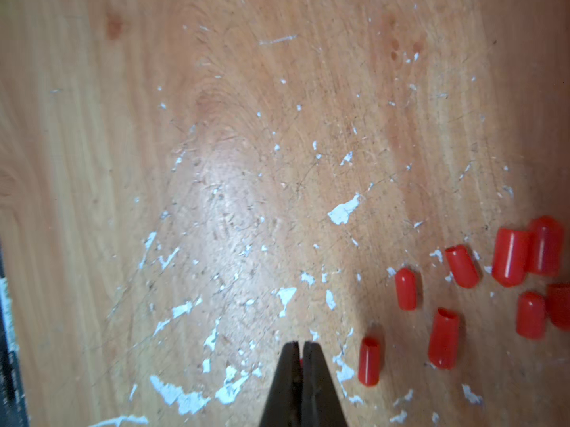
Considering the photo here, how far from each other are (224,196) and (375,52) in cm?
10.8

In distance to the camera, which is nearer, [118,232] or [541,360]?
[541,360]

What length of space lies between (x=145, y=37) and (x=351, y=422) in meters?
0.24

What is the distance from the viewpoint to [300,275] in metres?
0.14

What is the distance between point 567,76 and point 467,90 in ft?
0.14

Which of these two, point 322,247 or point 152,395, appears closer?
point 322,247

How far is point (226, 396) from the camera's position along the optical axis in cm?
15.7

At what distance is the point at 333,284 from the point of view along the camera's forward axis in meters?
0.14

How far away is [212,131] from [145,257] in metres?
0.08

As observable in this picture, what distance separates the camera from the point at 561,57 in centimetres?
11.1

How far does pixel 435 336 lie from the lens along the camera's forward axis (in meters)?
0.12

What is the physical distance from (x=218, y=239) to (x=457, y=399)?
14.5 centimetres

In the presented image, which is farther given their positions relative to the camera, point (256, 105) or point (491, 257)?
point (256, 105)

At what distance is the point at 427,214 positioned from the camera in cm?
12.7

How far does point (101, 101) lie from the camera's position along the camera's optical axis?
7.06 inches

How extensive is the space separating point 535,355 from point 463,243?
0.189 feet

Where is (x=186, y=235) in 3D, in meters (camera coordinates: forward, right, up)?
(0.164, -0.057, -0.012)

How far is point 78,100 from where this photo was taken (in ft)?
0.60

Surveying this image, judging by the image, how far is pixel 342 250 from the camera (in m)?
0.14

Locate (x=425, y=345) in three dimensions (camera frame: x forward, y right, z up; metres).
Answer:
(0.128, 0.071, -0.062)

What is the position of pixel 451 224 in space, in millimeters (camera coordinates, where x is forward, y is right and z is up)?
(124, 82, -5)
